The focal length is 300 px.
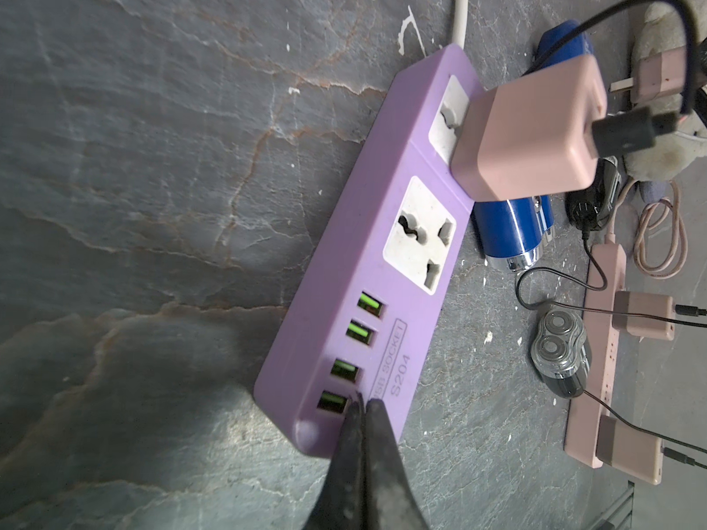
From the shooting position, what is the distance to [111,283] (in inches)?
3.33

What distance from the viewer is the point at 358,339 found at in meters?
0.100

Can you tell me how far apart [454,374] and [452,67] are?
158 millimetres

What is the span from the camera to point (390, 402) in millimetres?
108

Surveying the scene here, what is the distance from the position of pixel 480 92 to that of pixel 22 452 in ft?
0.630

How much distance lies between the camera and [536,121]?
9.7 cm

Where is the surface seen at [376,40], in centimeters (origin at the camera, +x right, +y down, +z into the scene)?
(1.1, -9.8, 13.4)

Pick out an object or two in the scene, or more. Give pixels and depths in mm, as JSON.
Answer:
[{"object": "purple power strip", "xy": [355, 284], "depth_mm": 96}]

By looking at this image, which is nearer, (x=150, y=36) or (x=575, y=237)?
(x=150, y=36)

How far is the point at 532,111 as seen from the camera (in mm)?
100

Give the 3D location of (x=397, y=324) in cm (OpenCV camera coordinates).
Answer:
(1.6, 2.0, 10.8)

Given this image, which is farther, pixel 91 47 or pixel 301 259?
pixel 301 259

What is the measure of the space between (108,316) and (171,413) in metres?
0.033

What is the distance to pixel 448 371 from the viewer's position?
0.599ft

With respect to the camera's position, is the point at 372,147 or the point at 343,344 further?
the point at 372,147

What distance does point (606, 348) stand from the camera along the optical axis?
1.030 ft

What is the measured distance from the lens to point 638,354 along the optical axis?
573mm
